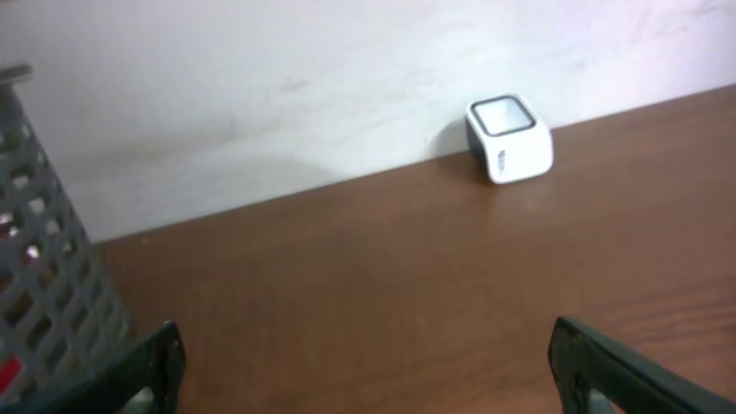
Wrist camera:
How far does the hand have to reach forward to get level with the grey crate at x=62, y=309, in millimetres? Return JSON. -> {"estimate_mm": 150}
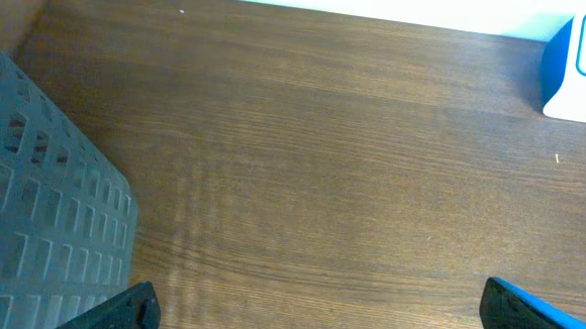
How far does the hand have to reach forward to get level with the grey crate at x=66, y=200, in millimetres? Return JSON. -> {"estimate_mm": 158}
